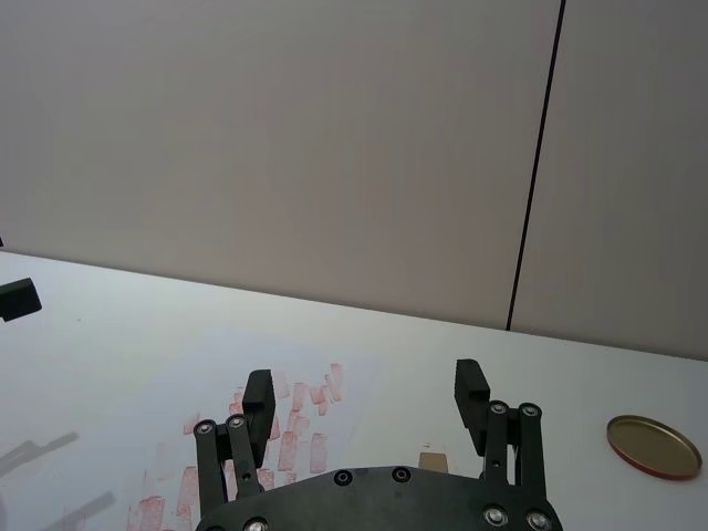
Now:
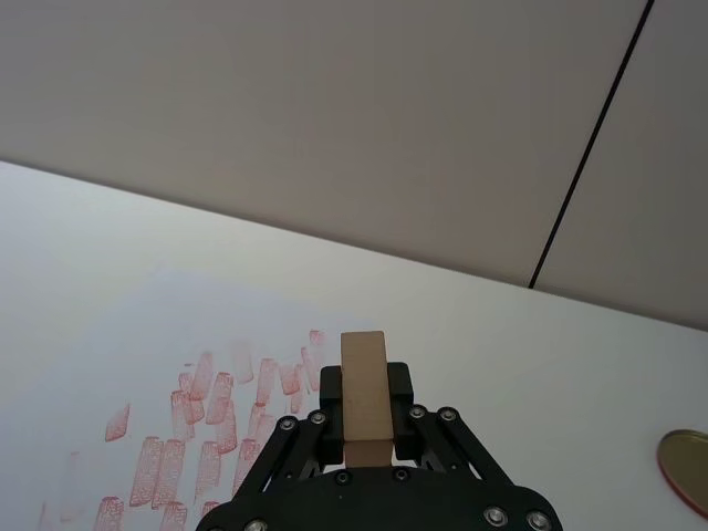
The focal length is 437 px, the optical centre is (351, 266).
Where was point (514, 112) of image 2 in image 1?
[469, 196]
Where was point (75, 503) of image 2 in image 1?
[165, 471]
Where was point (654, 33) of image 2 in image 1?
[547, 139]
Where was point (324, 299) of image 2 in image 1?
[341, 343]
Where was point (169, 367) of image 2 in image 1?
[225, 390]
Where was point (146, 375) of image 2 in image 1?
[208, 395]
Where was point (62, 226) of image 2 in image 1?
[137, 303]
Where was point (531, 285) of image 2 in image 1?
[508, 328]
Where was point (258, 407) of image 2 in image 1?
[294, 412]
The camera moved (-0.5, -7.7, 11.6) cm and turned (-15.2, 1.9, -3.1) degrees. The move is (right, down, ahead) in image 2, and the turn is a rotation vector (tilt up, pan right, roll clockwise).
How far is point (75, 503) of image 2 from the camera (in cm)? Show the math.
Match in image 1: (165, 471)
Lens distortion: small
With the camera's turn undone = (165, 471) rotated by (15.2, -1.9, 3.1) degrees = (156, 335)
Parallax in y = 335 − 503 = -168 px
Pixels from centre = 335 − 266 = 69 px
Depth = (focal length × move down − pixels from centre × move ahead) ÷ parallax = (437 × (-7.7) − 69 × 11.6) ÷ (-168) = (-3364.9 − 800.4) ÷ (-168) = -4165.3 ÷ (-168) = 24.8 cm
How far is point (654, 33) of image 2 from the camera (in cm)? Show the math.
Match in image 1: (547, 139)
Lens distortion: small
With the camera's turn undone = (547, 139) rotated by (15.2, -1.9, 3.1) degrees = (563, 15)
Parallax in x = 563 − 654 = -91 px
Pixels from centre = 563 − 351 = 212 px
Depth = (focal length × move right − pixels from centre × move ahead) ÷ parallax = (437 × (-0.5) − 212 × 11.6) ÷ (-91) = (-218.5 − 2459.2) ÷ (-91) = -2677.7 ÷ (-91) = 29.4 cm
